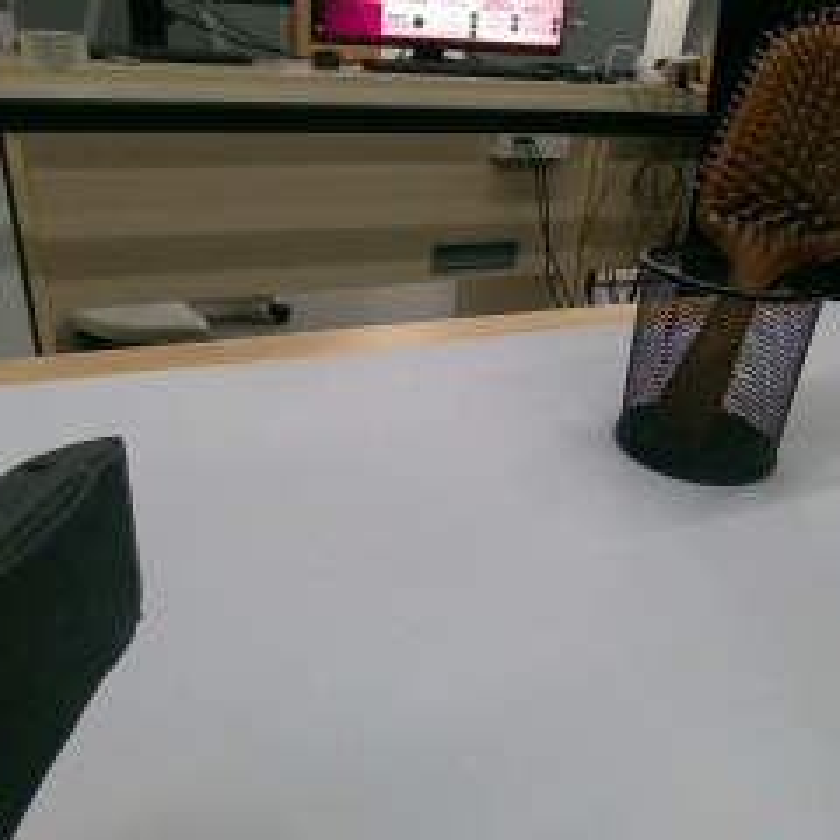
Suppose the cup gets nudged to the left in the picture; would it end up more centred?
Answer:
yes
Moving sideways, through which edge could the cup leave the frame only after the longer trip: right or left?
Answer:
left
